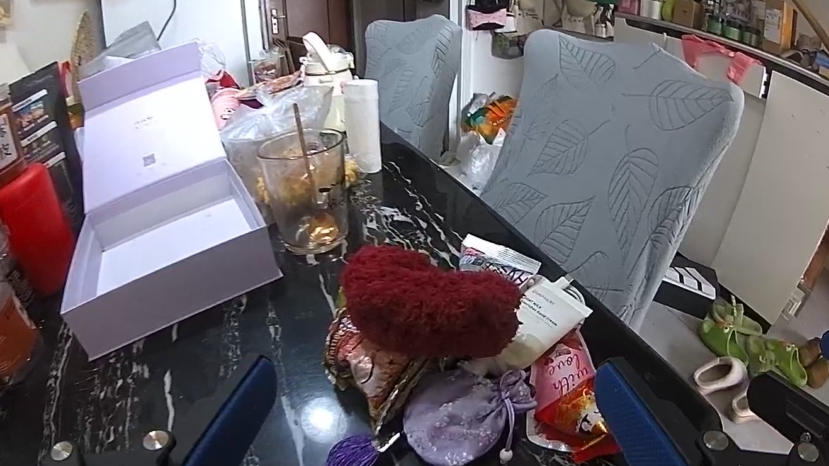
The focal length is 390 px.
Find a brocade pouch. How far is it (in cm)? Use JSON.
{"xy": [371, 370], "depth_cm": 21.6}
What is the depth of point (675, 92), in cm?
45.2
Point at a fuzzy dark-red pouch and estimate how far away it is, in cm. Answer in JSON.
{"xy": [427, 301], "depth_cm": 19.1}
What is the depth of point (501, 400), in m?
0.212
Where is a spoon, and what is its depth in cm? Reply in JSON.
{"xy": [303, 139], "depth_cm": 37.8}
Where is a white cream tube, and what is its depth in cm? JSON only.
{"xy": [544, 323], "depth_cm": 26.4}
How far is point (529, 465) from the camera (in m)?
0.205
